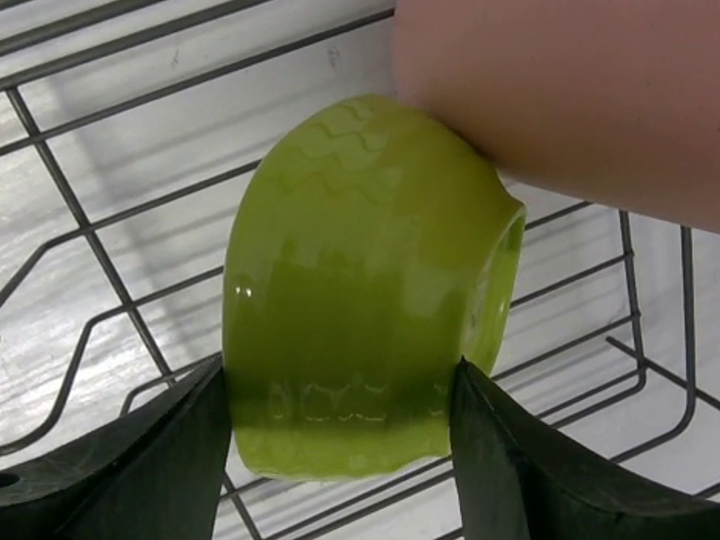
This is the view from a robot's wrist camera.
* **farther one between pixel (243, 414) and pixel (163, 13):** pixel (163, 13)
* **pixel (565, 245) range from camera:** 10.6 in
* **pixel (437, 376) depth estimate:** 5.3 in
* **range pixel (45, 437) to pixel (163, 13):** 6.6 in
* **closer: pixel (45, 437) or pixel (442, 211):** pixel (442, 211)
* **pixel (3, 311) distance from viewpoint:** 8.6 in
